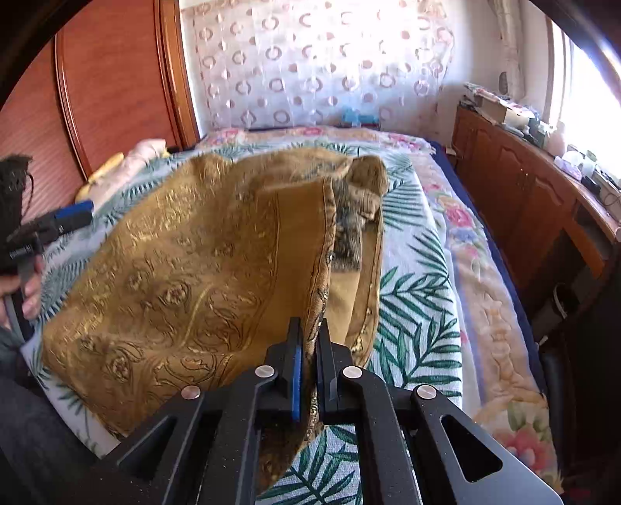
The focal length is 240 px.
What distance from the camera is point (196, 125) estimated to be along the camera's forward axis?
75.77 inches

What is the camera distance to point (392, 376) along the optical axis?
135mm

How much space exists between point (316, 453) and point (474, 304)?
1.645 feet

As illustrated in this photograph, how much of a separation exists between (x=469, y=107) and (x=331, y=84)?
3.783 feet

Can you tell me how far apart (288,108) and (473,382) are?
2.200m

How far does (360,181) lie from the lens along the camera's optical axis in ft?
0.806

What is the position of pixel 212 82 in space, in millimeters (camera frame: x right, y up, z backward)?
(-895, 1693, -1605)

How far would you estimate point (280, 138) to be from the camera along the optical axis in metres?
1.213

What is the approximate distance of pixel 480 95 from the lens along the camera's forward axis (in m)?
1.007

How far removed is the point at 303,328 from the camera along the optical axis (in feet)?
0.342

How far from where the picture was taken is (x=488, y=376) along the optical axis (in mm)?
331

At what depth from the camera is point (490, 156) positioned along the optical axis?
3.565 feet

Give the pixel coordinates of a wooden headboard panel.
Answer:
(109, 78)

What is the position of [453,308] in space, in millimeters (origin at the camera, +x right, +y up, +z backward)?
(114, -34, -162)

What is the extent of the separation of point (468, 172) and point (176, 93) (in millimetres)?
2084

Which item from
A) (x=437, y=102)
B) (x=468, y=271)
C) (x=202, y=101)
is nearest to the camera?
(x=468, y=271)

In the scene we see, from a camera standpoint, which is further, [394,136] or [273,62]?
[273,62]

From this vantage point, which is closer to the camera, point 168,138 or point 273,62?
point 168,138
